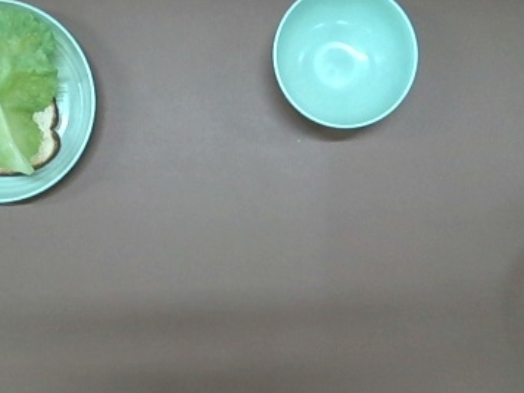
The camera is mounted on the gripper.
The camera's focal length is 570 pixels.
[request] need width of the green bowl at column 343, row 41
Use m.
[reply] Something like 0.138 meters.
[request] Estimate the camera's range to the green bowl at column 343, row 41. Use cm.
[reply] Somewhere near 56.5 centimeters.
